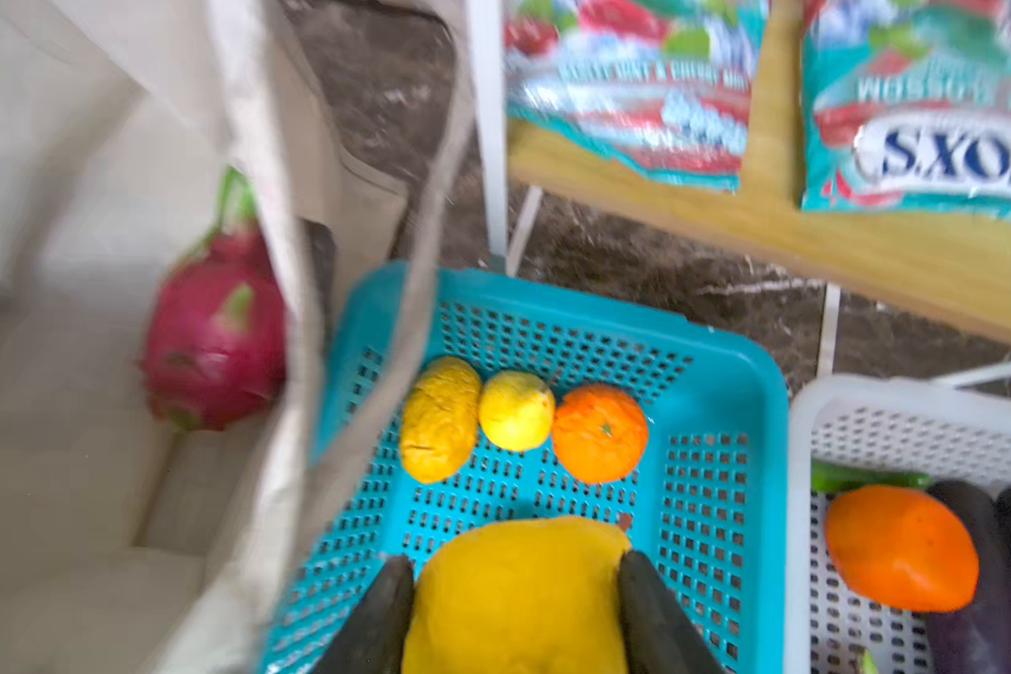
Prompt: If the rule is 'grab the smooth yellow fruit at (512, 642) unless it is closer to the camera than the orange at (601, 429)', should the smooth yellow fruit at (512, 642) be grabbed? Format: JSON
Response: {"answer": "no"}

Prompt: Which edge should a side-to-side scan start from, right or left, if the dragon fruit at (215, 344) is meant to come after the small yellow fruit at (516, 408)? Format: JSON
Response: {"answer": "right"}

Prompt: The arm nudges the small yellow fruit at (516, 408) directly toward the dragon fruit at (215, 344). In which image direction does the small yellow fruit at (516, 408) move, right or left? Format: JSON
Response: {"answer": "left"}

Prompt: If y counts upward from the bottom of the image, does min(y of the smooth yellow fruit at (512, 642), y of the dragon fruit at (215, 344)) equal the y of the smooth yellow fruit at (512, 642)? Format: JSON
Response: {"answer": "yes"}

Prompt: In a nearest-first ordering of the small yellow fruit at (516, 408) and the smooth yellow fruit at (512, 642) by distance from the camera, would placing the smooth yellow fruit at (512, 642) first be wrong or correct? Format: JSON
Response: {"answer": "correct"}

